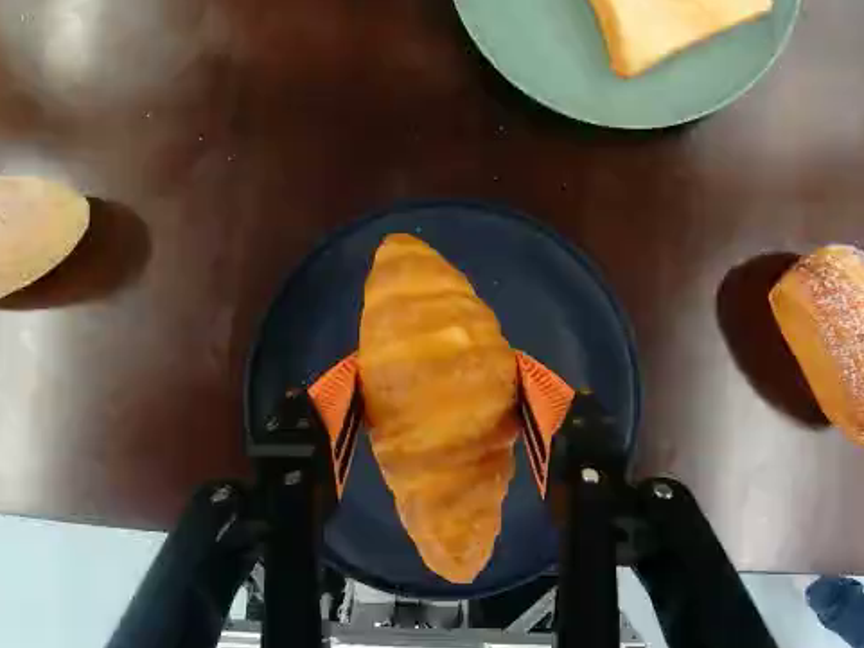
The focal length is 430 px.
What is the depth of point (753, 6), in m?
0.288
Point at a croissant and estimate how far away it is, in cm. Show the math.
Location: (435, 356)
Edge pixels: (437, 253), (437, 573)
Size in the image = 573 − 253 = 320 px
Physical size ≈ 12.5 cm
Depth = focal length × physical size ÷ size in the image = 430 × 12.5 ÷ 320 = 16.8 cm
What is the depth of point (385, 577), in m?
0.275
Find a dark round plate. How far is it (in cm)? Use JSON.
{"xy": [559, 315], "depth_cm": 29.7}
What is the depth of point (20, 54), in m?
0.294
